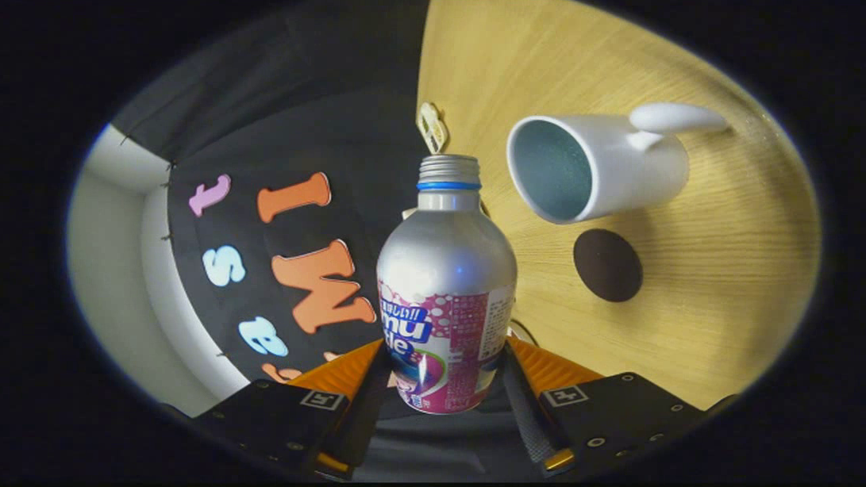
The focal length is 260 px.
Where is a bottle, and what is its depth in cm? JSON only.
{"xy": [448, 262], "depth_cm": 9.4}
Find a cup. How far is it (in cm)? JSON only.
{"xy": [599, 166], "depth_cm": 7.9}
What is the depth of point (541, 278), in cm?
33.3
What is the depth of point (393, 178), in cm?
70.4
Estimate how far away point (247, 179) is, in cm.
63.0
